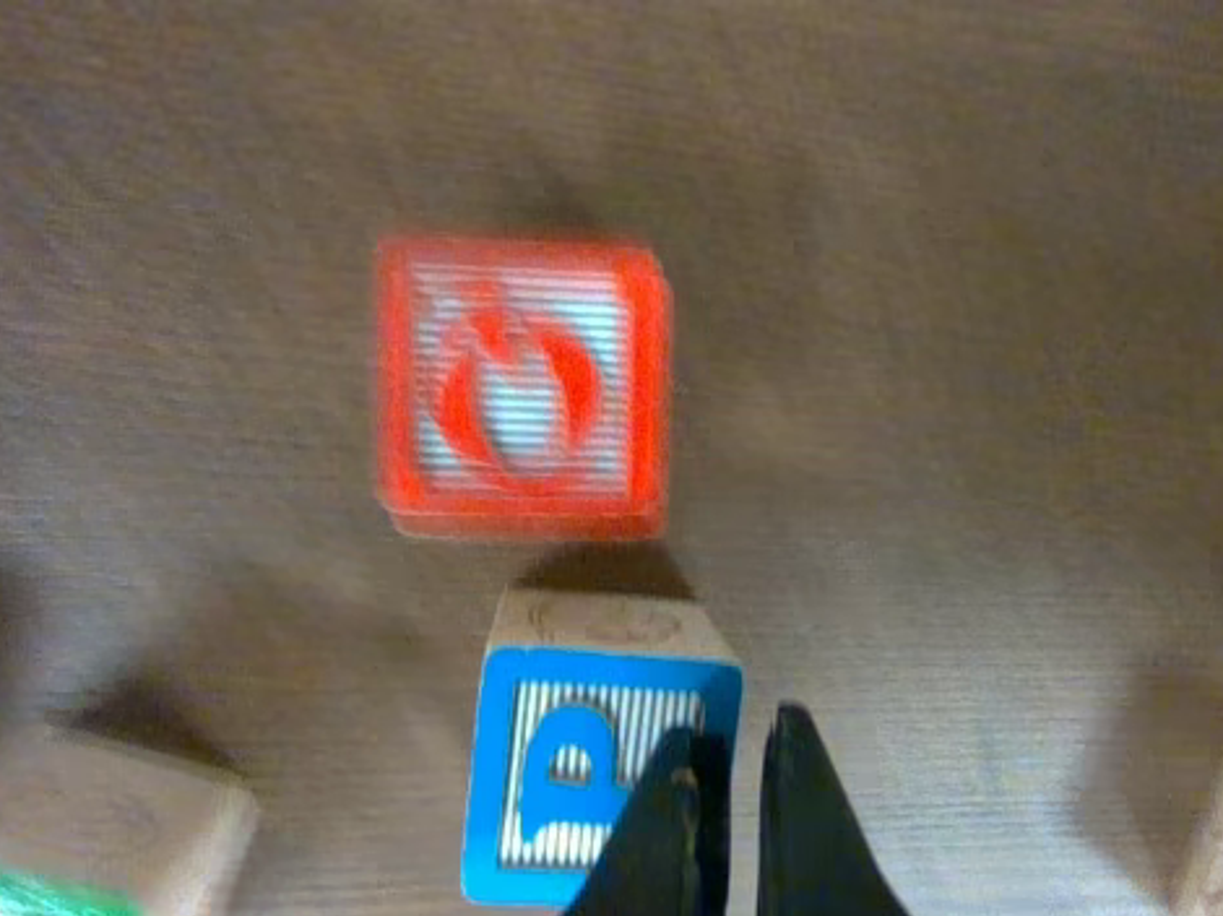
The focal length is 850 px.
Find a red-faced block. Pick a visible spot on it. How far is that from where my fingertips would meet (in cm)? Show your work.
Where the fingertips would meet: at (703, 768), depth ≈ 9.5 cm
Red-faced block: at (521, 323), depth ≈ 9.3 cm
Forward = object depth - fingertip depth = 9.3 - 9.5 = -0.2 cm
Right of the fingertips ≈ -2.0 cm
Down from the fingertips ≈ -5.0 cm
Distance = √(forward² + right² + down²) = √((-0.2)² + (-2.0)² + (-5.0)²) = 5.4 cm
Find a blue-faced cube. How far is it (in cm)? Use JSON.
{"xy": [610, 664], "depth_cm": 9.3}
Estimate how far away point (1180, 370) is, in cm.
14.0
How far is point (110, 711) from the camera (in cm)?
11.7
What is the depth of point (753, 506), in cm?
13.0
